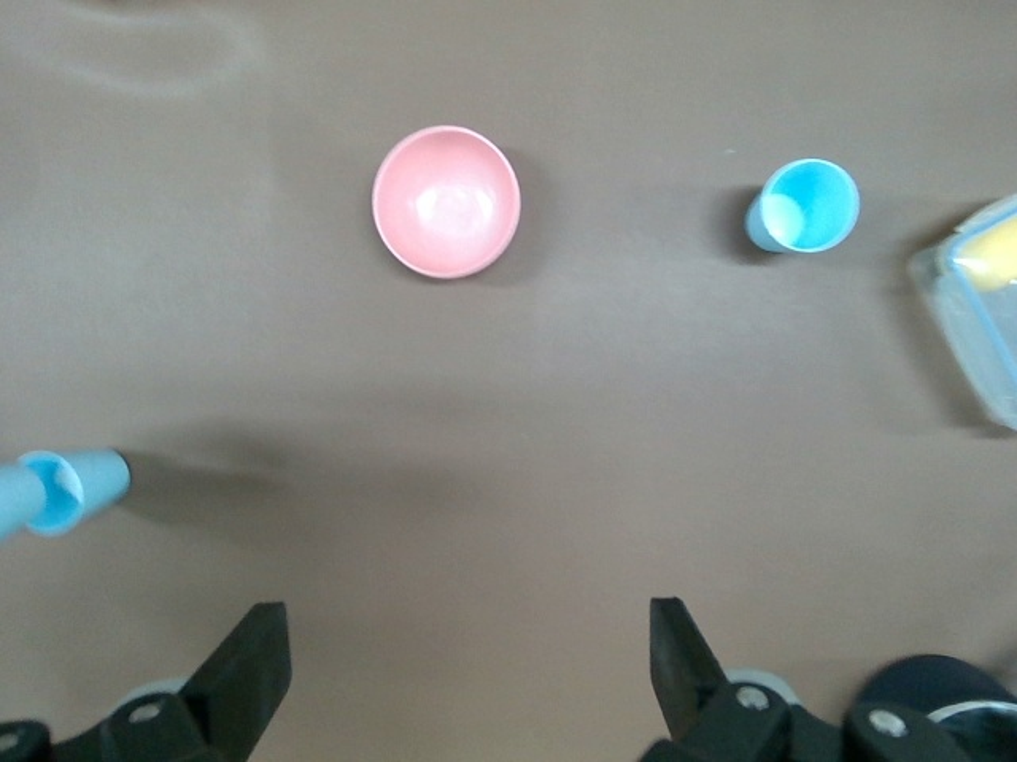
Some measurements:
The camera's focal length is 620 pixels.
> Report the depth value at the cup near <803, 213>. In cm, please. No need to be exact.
58
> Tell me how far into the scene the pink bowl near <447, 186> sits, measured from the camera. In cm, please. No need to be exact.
60
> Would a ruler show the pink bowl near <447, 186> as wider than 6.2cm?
yes
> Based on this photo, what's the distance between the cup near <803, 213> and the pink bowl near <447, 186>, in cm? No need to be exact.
34
